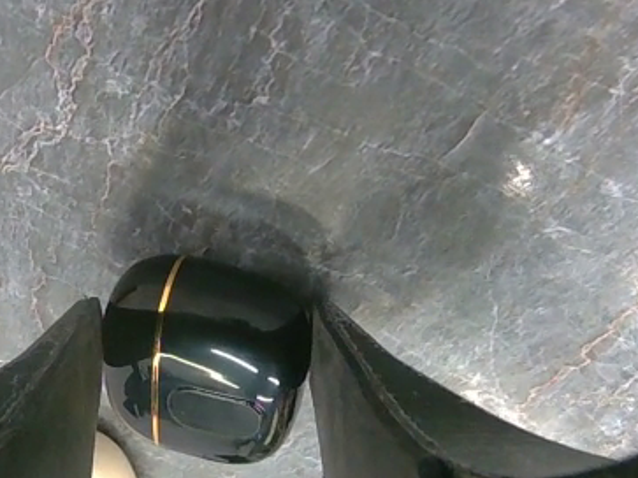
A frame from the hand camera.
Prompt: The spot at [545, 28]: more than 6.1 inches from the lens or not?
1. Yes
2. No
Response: 2

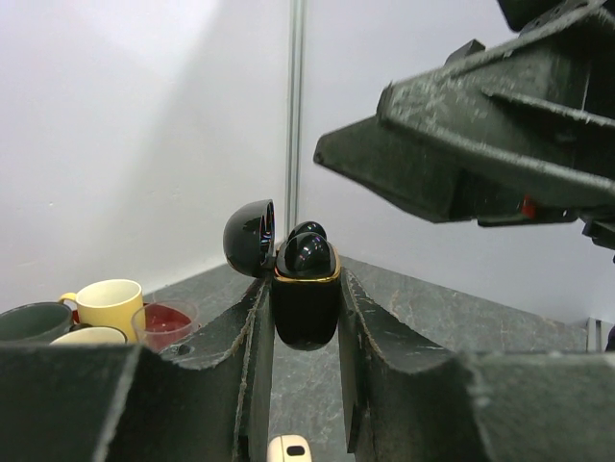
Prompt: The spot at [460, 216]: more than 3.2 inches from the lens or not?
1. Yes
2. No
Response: 1

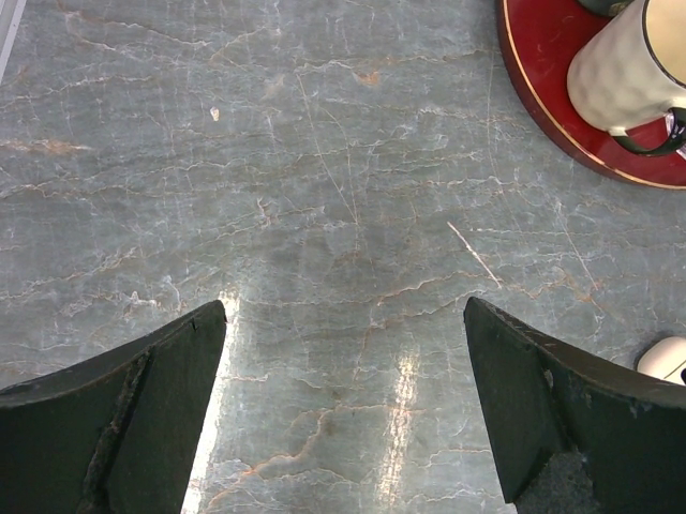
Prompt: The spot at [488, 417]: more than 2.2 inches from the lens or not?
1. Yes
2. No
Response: 1

